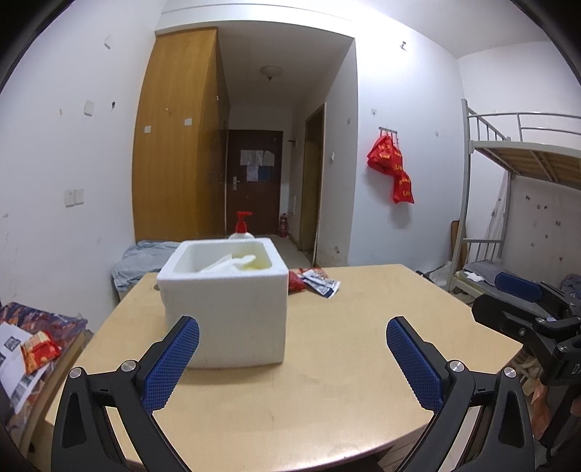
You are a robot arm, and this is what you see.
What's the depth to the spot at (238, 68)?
The camera is 205.9 cm from the spot at (238, 68).
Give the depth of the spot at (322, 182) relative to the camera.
Somewhere near 243.2 cm.
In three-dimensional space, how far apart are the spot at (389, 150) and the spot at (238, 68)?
216.7 cm or so.
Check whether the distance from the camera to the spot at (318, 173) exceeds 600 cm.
no
